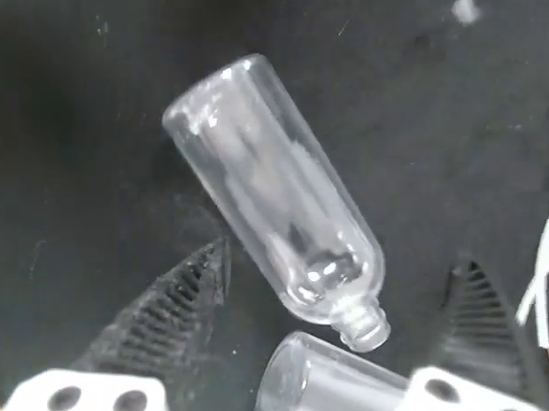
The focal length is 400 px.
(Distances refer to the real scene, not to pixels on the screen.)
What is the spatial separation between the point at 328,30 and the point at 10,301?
16.0 cm

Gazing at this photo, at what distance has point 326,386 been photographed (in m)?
0.17

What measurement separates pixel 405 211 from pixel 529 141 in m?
0.06

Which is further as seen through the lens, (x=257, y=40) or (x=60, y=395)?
(x=257, y=40)

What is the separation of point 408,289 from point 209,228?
8.8 centimetres

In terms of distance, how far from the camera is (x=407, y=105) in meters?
0.16

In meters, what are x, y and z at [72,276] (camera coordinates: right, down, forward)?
(-0.077, 0.027, 0.153)

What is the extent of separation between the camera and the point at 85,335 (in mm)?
156

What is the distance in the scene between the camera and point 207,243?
0.522 ft

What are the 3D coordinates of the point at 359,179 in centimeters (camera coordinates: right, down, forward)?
(3.5, -1.1, 16.5)

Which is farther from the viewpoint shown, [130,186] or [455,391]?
[130,186]

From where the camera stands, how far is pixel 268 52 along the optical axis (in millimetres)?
155

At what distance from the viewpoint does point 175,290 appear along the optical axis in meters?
0.10

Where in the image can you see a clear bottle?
(274,206)

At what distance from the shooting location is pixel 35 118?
0.479 ft

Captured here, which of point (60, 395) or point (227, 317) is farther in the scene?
point (227, 317)

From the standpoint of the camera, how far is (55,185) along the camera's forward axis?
0.15 meters

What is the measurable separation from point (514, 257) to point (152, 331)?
0.515 feet
